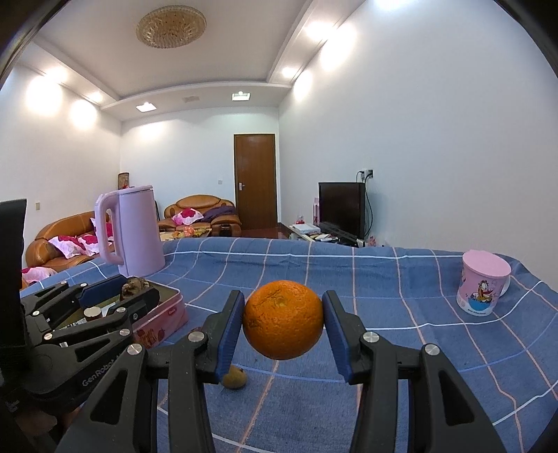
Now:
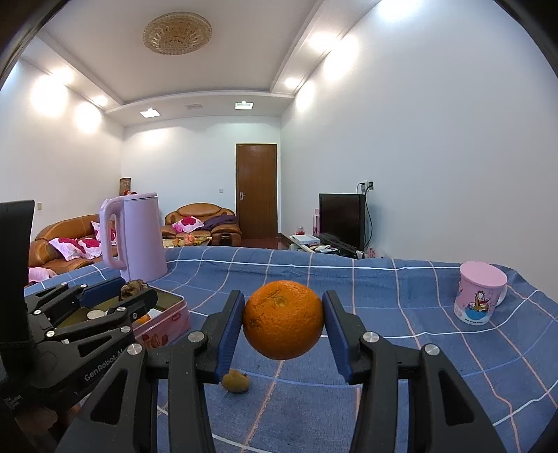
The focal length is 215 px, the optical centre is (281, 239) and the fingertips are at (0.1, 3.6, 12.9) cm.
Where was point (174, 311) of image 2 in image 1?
[170, 304]
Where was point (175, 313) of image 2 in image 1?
[171, 307]
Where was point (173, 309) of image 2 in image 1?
[169, 303]
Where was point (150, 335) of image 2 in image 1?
[146, 330]
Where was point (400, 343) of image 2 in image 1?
[401, 340]
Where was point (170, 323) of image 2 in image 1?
[166, 317]
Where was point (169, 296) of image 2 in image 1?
[165, 289]
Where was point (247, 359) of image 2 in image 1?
[244, 353]
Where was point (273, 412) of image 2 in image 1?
[270, 408]
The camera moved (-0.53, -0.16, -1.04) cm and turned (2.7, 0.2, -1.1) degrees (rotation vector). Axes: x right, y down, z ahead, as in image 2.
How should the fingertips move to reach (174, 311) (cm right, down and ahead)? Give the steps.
Same point in image 1: (170, 304)
Lens distortion: too large to triangulate
Depth by eye ≈ 26.2 cm
Right of the camera ≈ -14.9 cm
Down from the camera ≈ 10.0 cm
From the fingertips = (right, down, depth) - fingertips = (-14.9, 10.0, 26.2) - (0.1, 3.6, 12.9) = (-15.0, 6.4, 13.3) cm
Between the fingers? no
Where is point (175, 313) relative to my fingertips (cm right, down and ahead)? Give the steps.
Same point in image 1: (171, 307)
Lens distortion: too large to triangulate
Depth by eye ≈ 26.0 cm
Right of the camera ≈ -14.8 cm
Down from the camera ≈ 10.3 cm
From the fingertips = (right, down, depth) - fingertips = (-14.8, 10.3, 26.0) - (0.1, 3.6, 12.9) = (-14.9, 6.7, 13.1) cm
Between the fingers? no
